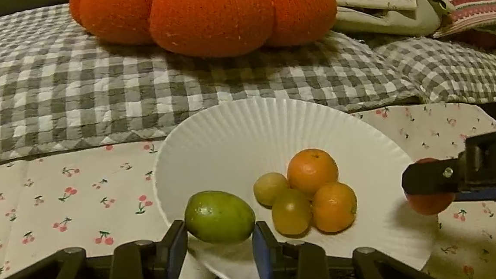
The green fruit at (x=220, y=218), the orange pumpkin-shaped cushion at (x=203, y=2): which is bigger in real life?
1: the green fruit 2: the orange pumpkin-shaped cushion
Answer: 2
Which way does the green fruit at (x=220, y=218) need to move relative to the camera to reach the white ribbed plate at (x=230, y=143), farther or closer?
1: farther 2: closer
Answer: 1
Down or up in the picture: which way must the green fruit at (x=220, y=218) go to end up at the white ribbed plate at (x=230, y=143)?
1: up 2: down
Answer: 1
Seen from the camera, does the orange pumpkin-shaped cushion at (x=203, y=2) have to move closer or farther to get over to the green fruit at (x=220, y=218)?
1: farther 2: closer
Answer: 2
